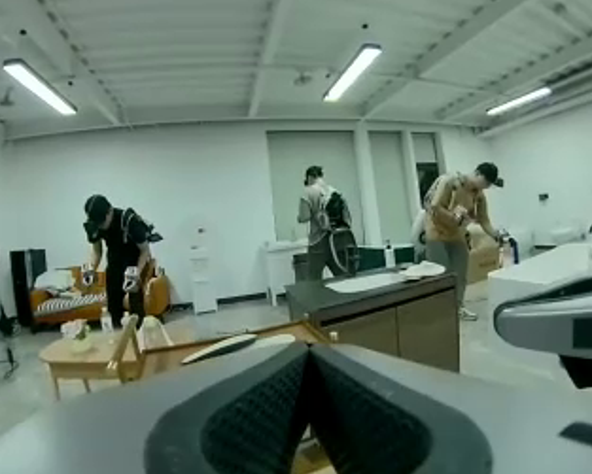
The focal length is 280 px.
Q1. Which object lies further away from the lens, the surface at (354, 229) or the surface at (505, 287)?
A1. The surface at (354, 229).

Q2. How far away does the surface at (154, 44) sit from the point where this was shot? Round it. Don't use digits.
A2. Seven feet.

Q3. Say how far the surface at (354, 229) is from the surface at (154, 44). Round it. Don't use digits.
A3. Twelve feet.

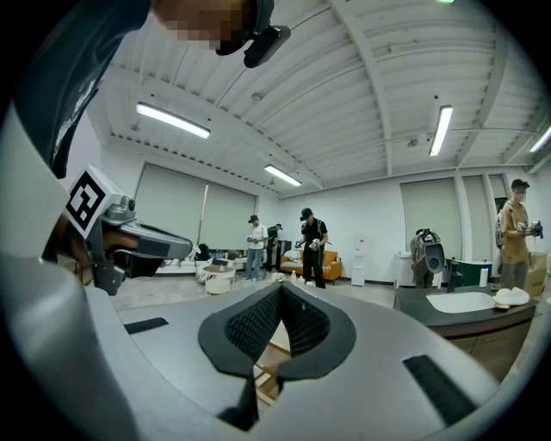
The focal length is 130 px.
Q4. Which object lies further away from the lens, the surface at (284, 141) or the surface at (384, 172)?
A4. The surface at (384, 172).

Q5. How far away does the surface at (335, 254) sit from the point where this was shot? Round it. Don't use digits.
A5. Eleven feet.

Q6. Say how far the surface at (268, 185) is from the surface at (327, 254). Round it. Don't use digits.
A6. Ten feet.

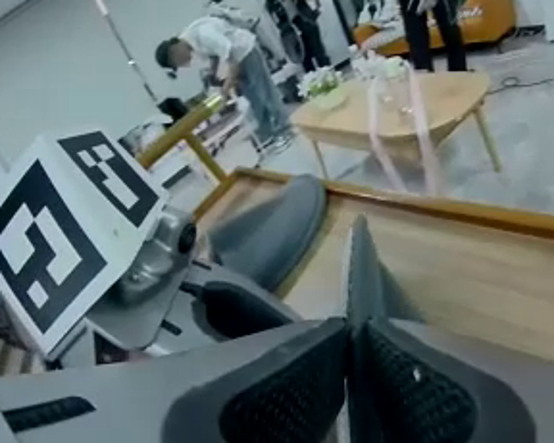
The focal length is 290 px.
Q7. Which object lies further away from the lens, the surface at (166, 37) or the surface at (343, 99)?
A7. The surface at (166, 37).

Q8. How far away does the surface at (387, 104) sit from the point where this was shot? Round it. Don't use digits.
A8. Three feet.

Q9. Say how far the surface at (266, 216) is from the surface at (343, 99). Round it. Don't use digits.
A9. Four feet.

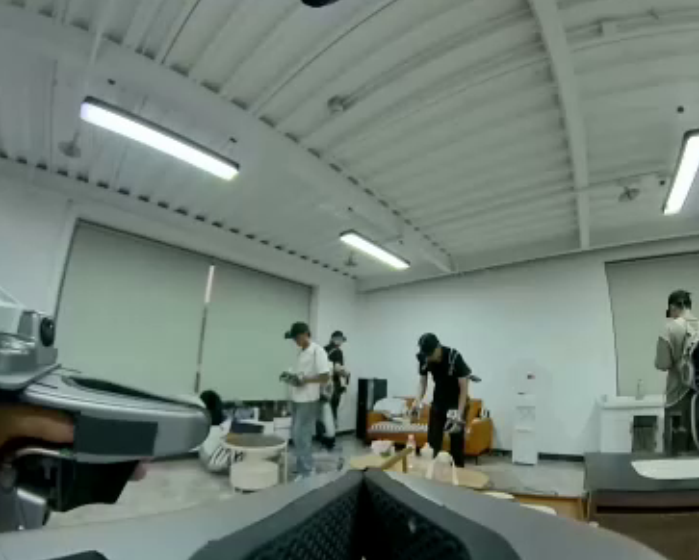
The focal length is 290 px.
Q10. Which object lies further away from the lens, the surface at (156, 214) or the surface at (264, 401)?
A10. The surface at (264, 401).

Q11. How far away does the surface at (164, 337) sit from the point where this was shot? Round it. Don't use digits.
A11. Ten feet.

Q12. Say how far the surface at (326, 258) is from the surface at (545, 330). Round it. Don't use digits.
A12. Eleven feet.

